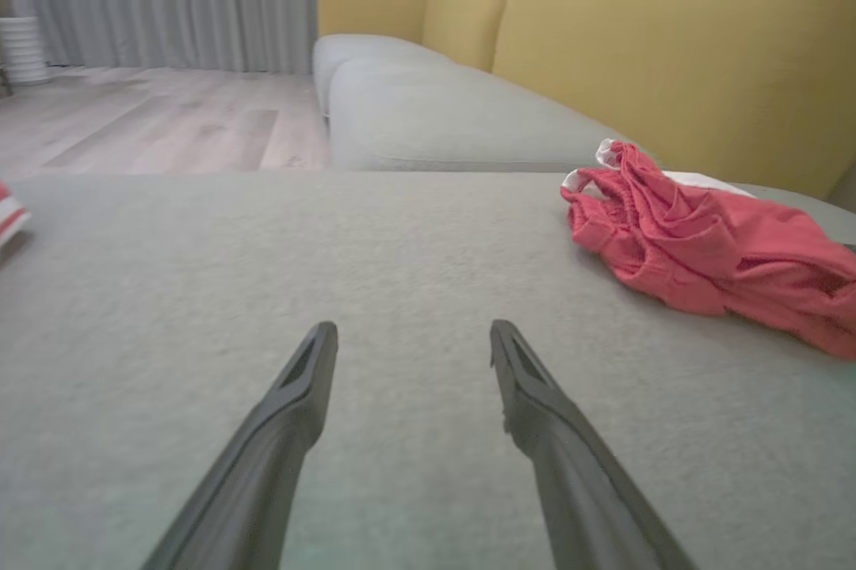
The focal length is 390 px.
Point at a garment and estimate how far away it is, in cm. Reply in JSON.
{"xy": [723, 252], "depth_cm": 19.6}
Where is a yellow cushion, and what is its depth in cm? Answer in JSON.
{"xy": [750, 85], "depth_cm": 58.6}
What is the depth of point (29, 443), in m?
0.133
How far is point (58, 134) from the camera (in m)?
1.530
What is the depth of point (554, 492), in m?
0.069
